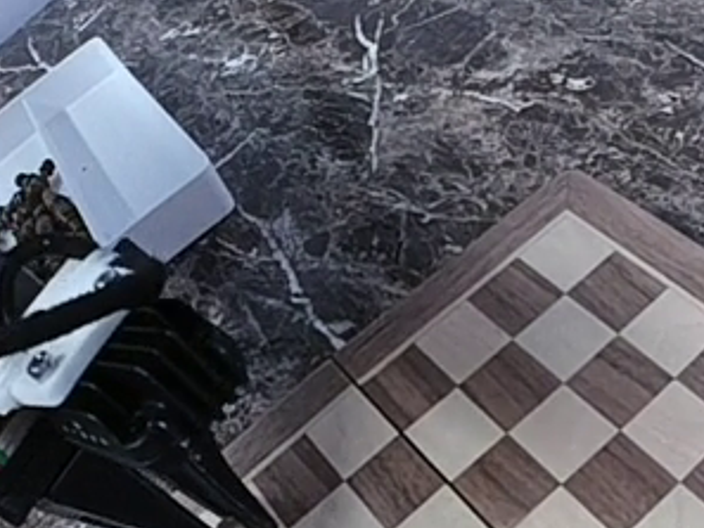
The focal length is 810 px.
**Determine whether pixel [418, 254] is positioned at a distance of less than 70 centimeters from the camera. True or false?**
True.

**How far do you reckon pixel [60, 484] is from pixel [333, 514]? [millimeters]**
118

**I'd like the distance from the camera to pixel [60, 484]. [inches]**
8.6

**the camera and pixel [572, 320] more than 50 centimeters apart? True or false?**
False.

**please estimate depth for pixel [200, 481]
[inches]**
9.8

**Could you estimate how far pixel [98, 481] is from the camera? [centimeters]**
22.5

